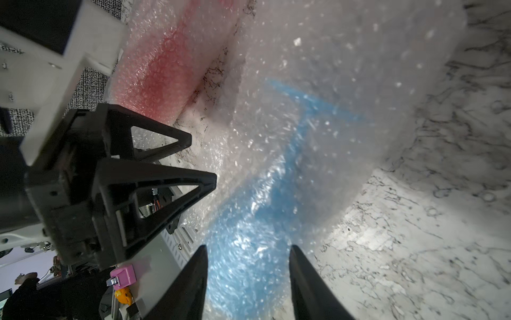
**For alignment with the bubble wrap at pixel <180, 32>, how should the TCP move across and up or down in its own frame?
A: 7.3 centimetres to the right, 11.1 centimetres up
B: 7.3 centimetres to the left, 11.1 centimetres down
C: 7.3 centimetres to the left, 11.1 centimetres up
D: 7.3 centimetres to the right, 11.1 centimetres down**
C

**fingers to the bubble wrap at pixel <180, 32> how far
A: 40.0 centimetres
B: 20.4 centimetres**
B

